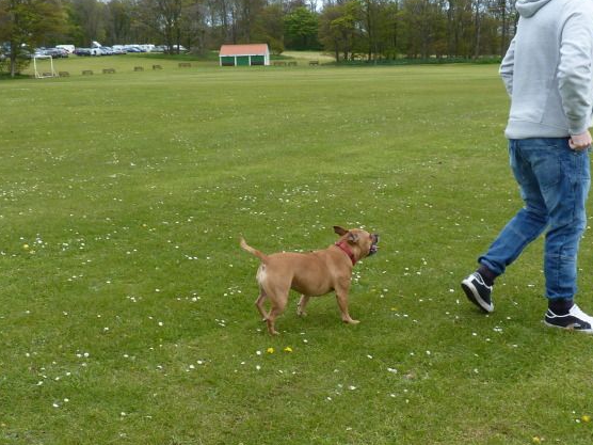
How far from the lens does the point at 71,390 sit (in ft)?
19.0

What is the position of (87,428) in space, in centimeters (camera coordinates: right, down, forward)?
(-157, 155, 518)

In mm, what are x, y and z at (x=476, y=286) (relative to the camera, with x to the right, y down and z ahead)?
(1853, 667, 7381)

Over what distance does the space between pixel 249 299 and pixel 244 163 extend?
32.2 ft

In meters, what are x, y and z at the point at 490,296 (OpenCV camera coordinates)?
(2.03, 0.78, 7.51)

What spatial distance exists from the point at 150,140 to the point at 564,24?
16.7 m

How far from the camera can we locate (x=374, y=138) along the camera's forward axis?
21.6m

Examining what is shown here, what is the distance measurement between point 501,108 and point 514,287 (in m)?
22.3

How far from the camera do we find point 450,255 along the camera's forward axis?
384 inches

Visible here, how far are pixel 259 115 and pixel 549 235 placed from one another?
2147 centimetres

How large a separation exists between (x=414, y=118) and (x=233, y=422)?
22268 mm

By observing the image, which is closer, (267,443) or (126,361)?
(267,443)

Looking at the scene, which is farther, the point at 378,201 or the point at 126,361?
the point at 378,201

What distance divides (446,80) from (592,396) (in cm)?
4753

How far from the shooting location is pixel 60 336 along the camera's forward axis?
686 cm

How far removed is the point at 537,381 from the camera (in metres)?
5.98

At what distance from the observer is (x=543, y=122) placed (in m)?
6.58

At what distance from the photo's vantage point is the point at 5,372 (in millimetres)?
6070

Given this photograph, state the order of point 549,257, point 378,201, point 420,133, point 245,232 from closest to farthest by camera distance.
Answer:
point 549,257
point 245,232
point 378,201
point 420,133

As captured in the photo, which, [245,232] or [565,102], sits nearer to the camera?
[565,102]

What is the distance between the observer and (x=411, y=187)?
14.4 meters

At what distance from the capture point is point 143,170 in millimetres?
16698

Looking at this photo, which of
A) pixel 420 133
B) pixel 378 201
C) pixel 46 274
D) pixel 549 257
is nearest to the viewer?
pixel 549 257
